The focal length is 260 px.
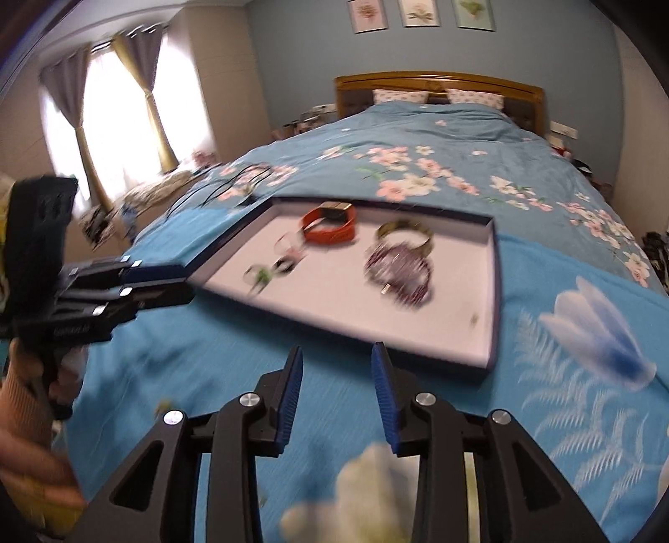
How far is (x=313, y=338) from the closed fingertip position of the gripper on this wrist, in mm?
61

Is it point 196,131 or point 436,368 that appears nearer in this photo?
point 436,368

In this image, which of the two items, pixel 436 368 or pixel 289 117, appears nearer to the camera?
pixel 436 368

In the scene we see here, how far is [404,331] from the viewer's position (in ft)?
0.620

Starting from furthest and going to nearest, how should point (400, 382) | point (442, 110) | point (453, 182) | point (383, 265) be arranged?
point (442, 110) > point (453, 182) > point (383, 265) > point (400, 382)

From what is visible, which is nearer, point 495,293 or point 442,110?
point 495,293

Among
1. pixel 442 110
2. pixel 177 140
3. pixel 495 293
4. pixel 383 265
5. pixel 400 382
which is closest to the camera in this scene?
pixel 400 382

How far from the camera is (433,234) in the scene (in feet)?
0.895

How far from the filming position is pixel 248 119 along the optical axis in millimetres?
2177

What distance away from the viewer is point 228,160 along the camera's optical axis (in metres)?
2.194

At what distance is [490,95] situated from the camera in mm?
1189

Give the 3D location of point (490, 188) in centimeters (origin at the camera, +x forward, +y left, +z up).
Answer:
(58.4, -43.2, 28.4)

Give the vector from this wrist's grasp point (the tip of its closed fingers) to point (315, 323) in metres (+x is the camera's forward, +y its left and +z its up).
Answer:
(0.040, 0.015, 0.014)

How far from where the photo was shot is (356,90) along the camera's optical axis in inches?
68.84

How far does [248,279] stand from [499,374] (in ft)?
0.819

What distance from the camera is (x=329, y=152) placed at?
834 mm

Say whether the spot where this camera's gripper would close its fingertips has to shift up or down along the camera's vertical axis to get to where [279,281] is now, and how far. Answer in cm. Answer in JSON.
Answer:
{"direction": "up", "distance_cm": 4.5}

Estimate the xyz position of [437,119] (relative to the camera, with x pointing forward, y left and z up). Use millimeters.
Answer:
(1299, -653, 1100)

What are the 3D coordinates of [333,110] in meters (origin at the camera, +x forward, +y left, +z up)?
(2.055, 0.026, 1.743)

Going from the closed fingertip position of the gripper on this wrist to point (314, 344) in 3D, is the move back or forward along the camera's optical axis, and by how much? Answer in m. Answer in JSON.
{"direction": "forward", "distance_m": 0.063}

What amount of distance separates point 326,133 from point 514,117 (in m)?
1.438

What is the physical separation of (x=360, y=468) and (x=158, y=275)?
0.679 feet

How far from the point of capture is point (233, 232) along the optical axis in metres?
0.303

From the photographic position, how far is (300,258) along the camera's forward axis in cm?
27.4

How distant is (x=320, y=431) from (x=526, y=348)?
16.2 cm

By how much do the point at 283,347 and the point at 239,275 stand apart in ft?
0.389

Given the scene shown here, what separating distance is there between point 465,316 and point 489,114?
1805 mm
